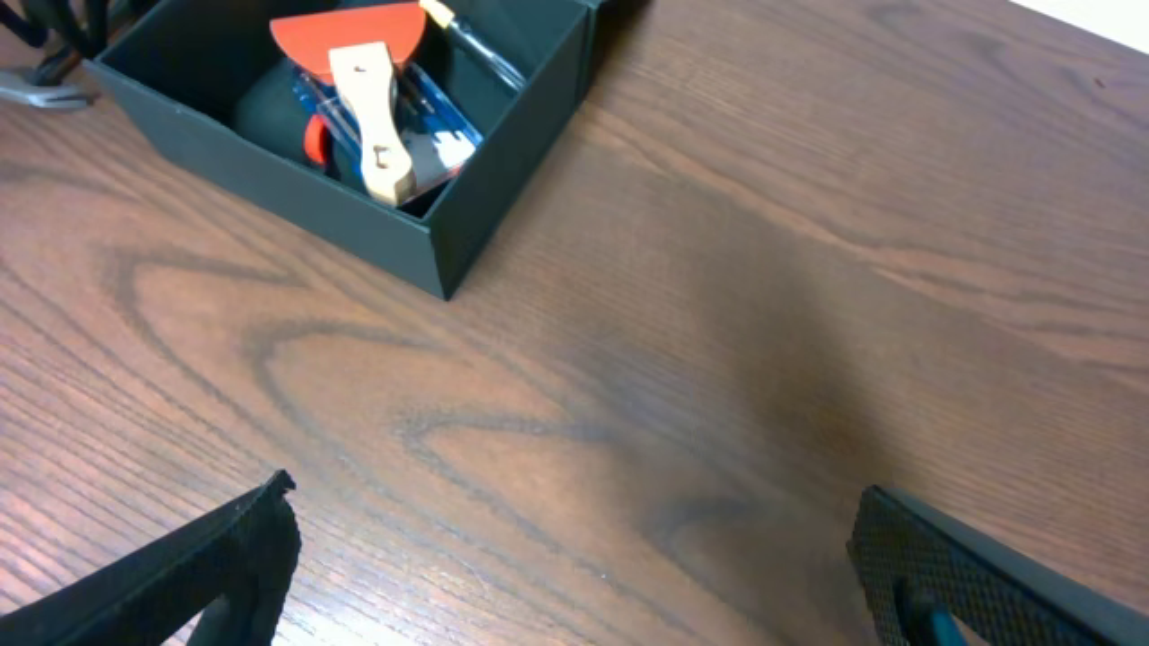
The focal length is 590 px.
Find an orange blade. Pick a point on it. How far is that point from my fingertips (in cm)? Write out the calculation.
Where the fingertips would meet: pixel (567, 534), depth ≈ 9.5 cm
Orange blade: pixel (309, 34), depth ≈ 34.4 cm
Forward = object depth - fingertip depth = 34.4 - 9.5 = 24.9 cm
Right of the fingertips ≈ -15.4 cm
Down from the fingertips ≈ -20.5 cm
Total distance = √(forward² + right² + down²) = √(24.9² + (-15.4)² + (-20.5)²) = 35.7 cm
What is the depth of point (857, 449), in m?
0.328
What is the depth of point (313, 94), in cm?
36.0
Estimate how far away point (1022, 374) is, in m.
0.358
